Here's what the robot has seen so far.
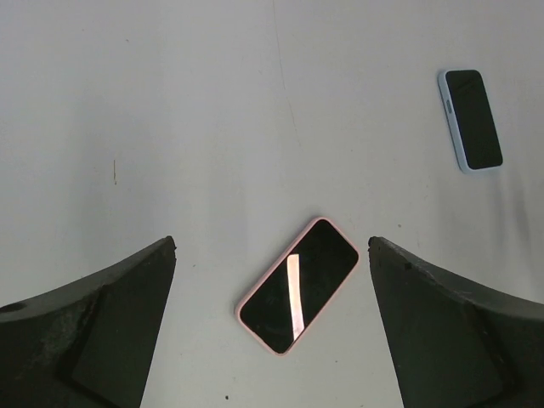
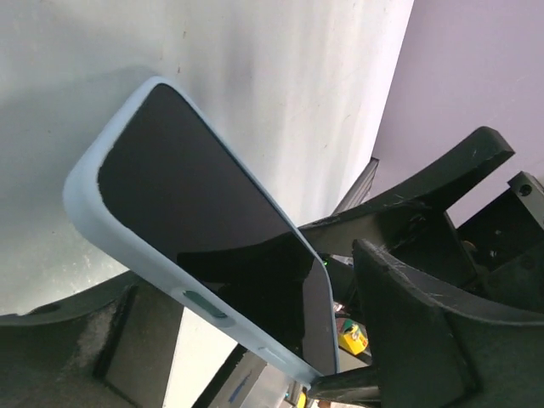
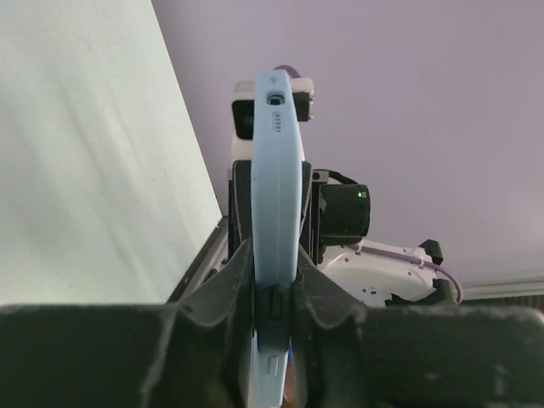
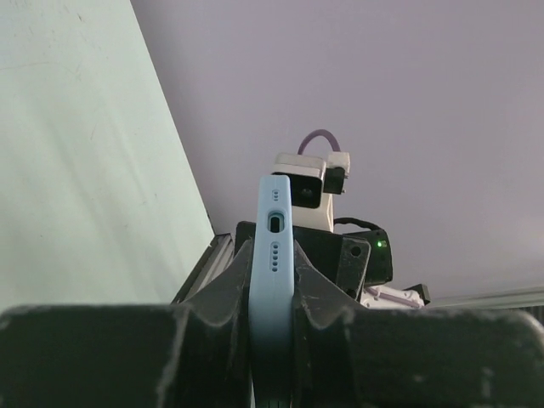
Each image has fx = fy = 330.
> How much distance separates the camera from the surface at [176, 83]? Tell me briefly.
The depth at the surface at [176, 83] is 74.3 cm.
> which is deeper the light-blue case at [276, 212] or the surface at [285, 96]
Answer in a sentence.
Of the light-blue case at [276, 212] and the surface at [285, 96], the one sitting further away is the surface at [285, 96].
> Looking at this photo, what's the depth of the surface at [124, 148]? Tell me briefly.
The surface at [124, 148] sits 52.7 cm from the camera.
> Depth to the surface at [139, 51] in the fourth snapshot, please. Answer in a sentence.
The surface at [139, 51] in the fourth snapshot is at a depth of 62.1 cm.
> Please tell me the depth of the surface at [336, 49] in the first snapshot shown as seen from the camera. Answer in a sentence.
The estimated depth of the surface at [336, 49] in the first snapshot shown from the camera is 43.9 cm.
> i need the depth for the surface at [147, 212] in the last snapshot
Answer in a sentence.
The depth of the surface at [147, 212] in the last snapshot is 55.6 cm.
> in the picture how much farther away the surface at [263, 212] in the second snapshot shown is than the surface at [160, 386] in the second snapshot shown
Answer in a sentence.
The distance from the camera to the surface at [263, 212] in the second snapshot shown minus the distance to the surface at [160, 386] in the second snapshot shown comes out to 4.6 cm.
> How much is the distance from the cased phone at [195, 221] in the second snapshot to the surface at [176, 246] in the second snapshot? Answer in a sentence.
The distance separating the cased phone at [195, 221] in the second snapshot and the surface at [176, 246] in the second snapshot is roughly 1.5 cm.
